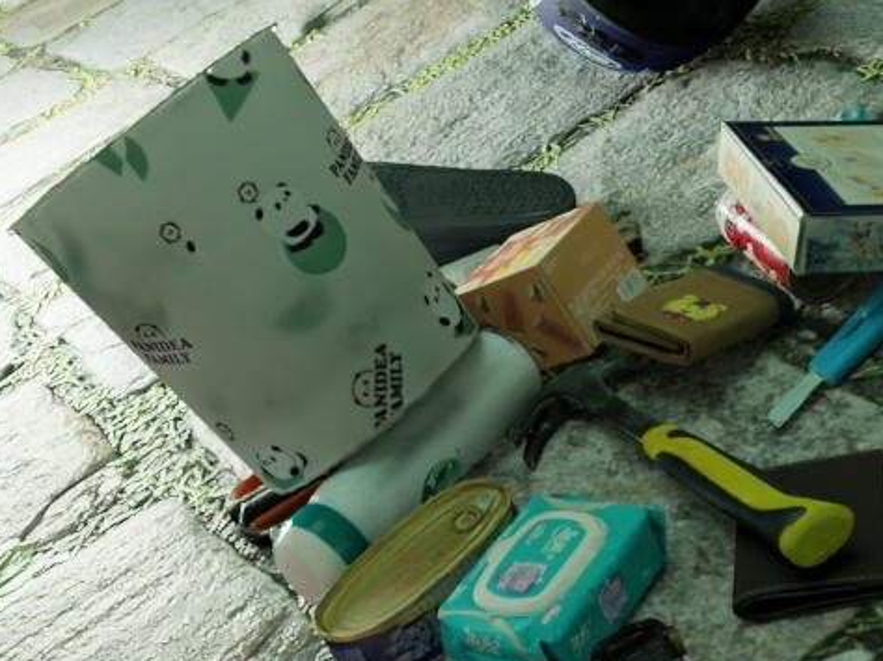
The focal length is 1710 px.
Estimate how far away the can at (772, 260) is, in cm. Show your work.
Edges: (717, 201), (845, 294)
Real size across the view: about 11.4 cm
Apparent size = sqrt((845 - 717)^2 + (294 - 201)^2) = 158 px
Depth = focal length * real size / apparent size = 1710 * 11.4 / 158 = 123.4 cm
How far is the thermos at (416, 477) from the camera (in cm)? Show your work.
Edges: (285, 582), (527, 351)
Real size across the view: about 22.3 cm
Apparent size = sqrt((527 - 285)^2 + (582 - 351)^2) = 335 px
Depth = focal length * real size / apparent size = 1710 * 22.3 / 335 = 113.8 cm
